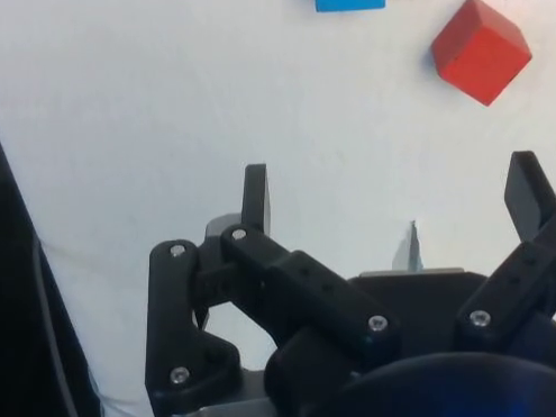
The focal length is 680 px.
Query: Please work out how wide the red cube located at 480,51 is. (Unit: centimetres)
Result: 6.6
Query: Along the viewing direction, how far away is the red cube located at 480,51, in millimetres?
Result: 497
